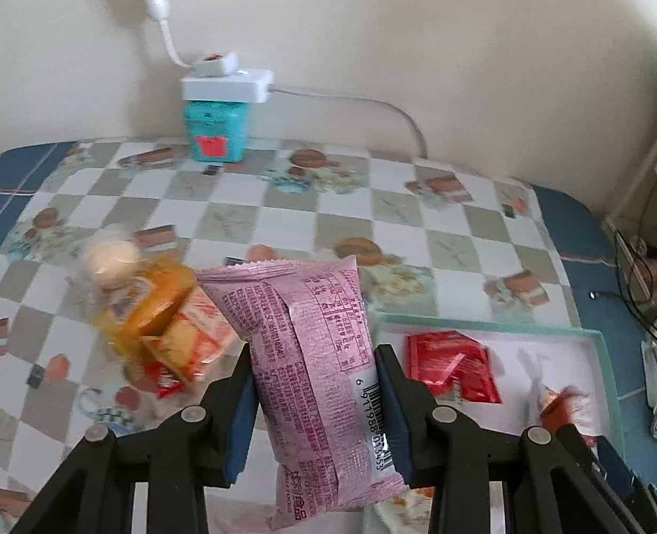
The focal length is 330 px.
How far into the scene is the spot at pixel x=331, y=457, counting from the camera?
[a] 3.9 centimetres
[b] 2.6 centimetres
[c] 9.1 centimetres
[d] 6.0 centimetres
[c] 9.1 centimetres

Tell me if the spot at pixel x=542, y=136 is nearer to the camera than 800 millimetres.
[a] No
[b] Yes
[b] Yes

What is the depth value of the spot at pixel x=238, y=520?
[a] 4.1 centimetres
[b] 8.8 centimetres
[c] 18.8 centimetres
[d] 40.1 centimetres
[c] 18.8 centimetres

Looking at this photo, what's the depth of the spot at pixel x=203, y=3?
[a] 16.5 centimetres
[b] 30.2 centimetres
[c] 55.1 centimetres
[b] 30.2 centimetres

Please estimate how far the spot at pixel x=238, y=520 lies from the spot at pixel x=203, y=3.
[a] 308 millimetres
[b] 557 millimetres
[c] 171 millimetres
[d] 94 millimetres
[b] 557 millimetres

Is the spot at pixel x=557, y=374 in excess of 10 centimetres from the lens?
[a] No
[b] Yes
[b] Yes

